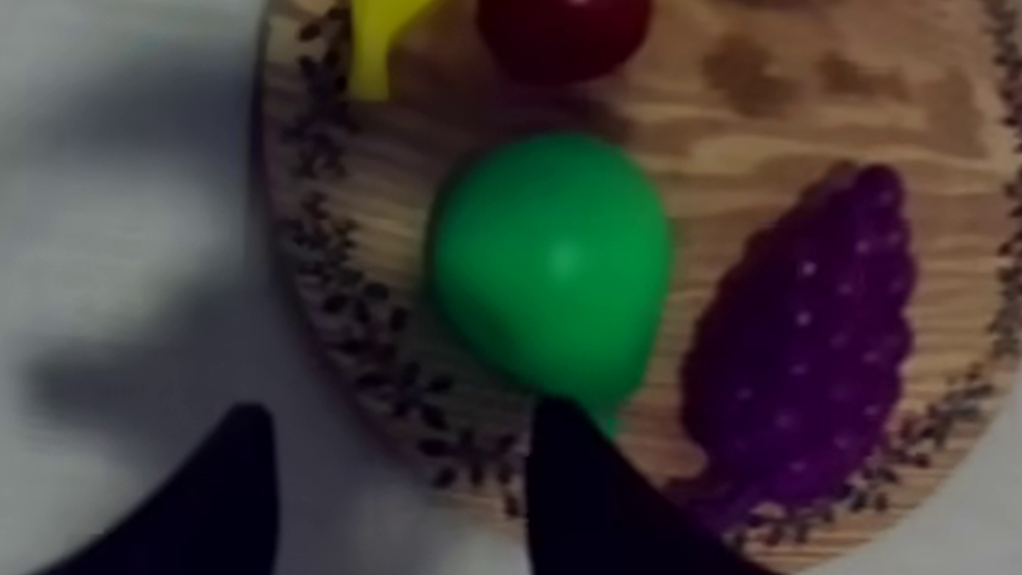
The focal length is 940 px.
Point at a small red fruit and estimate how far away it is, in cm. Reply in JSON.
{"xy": [561, 8], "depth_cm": 24.6}
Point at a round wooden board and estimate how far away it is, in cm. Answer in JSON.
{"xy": [849, 56], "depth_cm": 30.4}
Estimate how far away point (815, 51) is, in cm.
30.1
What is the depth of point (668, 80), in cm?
29.0
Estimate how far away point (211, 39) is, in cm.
26.7
